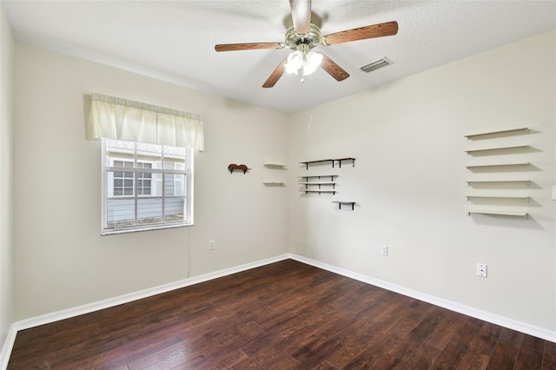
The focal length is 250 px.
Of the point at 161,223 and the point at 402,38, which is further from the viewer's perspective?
the point at 161,223

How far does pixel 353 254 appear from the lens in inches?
139

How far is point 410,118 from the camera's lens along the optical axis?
2.98 metres

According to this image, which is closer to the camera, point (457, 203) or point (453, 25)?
point (453, 25)

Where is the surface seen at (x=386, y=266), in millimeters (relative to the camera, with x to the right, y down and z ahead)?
(1355, 1017, 3180)

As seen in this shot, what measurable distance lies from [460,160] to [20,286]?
4329mm

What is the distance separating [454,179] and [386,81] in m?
1.41

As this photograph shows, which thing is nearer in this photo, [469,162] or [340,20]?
[340,20]

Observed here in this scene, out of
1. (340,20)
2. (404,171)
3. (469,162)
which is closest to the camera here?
(340,20)

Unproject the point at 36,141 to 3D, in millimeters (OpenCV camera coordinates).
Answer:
(-2237, -406, 2348)

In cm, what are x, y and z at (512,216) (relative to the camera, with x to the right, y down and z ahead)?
(212, 29, 230)

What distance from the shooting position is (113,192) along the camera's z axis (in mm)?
2777

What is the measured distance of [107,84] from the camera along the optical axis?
2715 millimetres

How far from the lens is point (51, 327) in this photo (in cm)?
229

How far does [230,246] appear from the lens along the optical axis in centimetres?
373

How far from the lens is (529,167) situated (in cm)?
223

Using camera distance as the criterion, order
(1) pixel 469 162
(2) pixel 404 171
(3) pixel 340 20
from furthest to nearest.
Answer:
(2) pixel 404 171 > (1) pixel 469 162 > (3) pixel 340 20

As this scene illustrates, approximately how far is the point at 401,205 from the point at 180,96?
10.1 feet

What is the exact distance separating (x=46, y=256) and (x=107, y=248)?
479mm

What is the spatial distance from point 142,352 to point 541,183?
3566mm

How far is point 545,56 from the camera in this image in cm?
217

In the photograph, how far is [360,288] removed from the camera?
3148mm

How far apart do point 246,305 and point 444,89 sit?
10.3 feet
